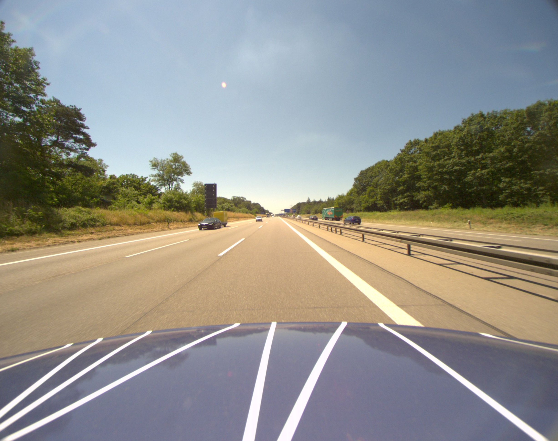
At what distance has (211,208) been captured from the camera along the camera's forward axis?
55.4m

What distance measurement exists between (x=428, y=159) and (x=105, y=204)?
64529 mm

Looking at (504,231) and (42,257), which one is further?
(504,231)

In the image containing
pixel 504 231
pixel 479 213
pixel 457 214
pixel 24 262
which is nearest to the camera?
pixel 24 262

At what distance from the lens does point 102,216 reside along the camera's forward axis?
19061mm

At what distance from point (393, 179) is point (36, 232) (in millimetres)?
75195

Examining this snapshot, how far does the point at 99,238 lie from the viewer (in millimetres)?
15778

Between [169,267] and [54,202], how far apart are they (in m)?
18.2

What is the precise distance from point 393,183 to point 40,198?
236ft

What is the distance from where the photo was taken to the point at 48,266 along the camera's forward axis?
742 centimetres

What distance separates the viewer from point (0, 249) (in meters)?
10.3

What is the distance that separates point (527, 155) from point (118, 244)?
54.9 metres

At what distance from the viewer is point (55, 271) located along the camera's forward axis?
6.71m

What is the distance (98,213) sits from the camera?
62.9 ft

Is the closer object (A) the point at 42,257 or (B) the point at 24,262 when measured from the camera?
(B) the point at 24,262

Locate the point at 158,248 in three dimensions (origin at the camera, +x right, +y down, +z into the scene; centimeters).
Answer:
(-661, 151, 1120)

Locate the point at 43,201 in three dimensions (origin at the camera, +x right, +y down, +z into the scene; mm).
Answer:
(-18846, -1546, 16144)

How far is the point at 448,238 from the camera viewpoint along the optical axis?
48.4 feet

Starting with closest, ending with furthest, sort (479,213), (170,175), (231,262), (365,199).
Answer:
(231,262), (479,213), (170,175), (365,199)

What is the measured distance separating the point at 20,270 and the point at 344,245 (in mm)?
12910

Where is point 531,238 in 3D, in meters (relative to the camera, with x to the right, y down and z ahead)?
(19.22, 1.37, 16.34)

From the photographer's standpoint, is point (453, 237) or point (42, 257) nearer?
point (42, 257)

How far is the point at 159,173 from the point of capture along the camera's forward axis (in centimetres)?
4949
